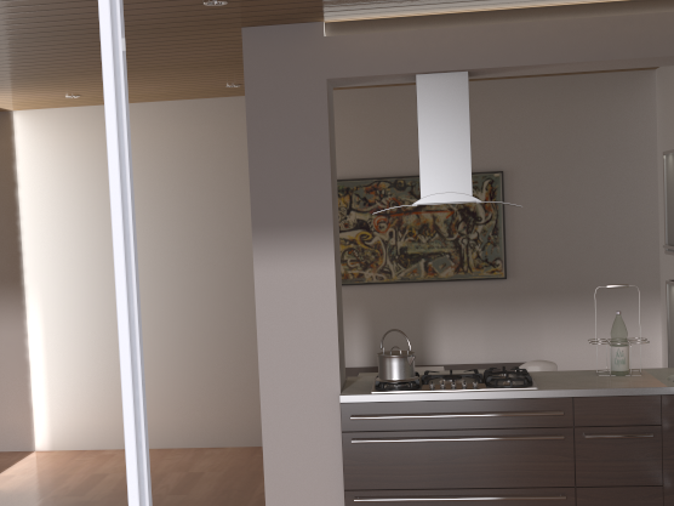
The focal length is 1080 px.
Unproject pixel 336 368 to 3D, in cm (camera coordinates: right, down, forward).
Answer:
(0, 57, 526)

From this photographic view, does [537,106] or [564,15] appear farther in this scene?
[537,106]

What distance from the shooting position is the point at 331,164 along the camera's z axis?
5.30 m

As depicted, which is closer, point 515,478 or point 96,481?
point 515,478

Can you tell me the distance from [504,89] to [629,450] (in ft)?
12.0

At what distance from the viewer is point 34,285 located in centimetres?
837

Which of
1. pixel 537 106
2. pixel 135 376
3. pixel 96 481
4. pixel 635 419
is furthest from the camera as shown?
pixel 537 106

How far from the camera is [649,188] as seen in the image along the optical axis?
8000 millimetres

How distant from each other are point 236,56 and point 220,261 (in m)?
2.43

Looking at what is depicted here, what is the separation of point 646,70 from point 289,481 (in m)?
4.38

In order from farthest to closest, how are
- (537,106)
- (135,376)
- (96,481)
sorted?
(537,106) > (96,481) > (135,376)

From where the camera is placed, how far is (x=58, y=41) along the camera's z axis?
5.32 m

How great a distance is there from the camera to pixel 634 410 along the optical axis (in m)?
5.09

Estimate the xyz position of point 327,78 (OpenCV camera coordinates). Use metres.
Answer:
(-0.05, -0.84, 5.21)

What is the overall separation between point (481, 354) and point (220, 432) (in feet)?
6.91

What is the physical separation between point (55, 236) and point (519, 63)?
4.50 metres

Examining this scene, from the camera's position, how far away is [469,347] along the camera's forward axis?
814 centimetres

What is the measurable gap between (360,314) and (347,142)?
1.31 meters

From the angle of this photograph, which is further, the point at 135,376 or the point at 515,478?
the point at 515,478

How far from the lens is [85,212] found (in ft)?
27.3

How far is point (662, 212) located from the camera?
789 cm

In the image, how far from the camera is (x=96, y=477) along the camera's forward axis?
7.47m

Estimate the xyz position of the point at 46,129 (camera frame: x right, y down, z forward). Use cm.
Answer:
(-227, -97, 832)
